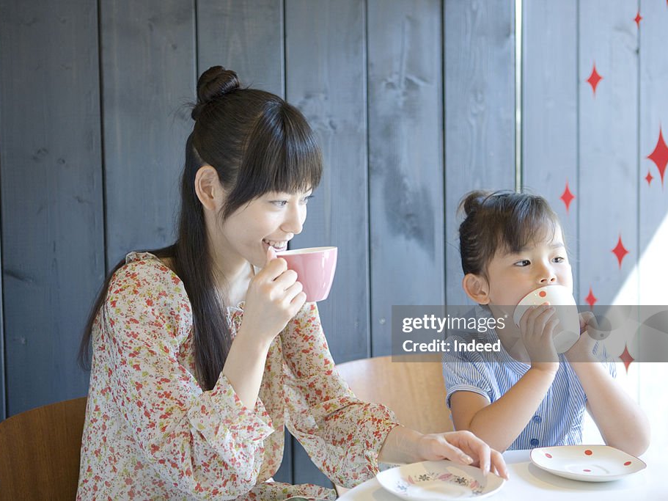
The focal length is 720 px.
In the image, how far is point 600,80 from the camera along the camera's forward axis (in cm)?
219

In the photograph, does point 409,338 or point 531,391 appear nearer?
point 531,391

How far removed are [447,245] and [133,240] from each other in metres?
0.85

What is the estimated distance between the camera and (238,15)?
1.78 meters

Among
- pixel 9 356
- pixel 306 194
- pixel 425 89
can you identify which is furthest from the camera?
pixel 425 89

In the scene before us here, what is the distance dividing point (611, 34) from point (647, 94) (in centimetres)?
22

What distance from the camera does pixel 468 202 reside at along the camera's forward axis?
65.0 inches

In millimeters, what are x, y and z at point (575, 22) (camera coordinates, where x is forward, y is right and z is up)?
(2157, 719, 680)

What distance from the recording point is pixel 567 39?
2153mm

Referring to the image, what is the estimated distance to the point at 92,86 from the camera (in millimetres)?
1674

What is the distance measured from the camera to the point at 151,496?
121 cm

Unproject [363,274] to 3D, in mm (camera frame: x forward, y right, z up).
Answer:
(1939, 79, -65)

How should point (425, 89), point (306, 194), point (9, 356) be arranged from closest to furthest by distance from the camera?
point (306, 194) < point (9, 356) < point (425, 89)

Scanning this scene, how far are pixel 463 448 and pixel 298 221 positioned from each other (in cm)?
44

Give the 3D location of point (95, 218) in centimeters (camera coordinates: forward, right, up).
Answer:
(169, -57, 7)

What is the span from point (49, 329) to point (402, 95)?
1082 mm

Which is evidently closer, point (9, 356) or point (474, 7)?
point (9, 356)

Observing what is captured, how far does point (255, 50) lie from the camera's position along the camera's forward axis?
1.80m

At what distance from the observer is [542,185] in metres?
2.14

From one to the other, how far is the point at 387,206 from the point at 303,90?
0.38 metres

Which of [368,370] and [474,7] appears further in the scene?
[474,7]

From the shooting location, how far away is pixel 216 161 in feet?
3.96

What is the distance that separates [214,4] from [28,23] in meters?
0.43
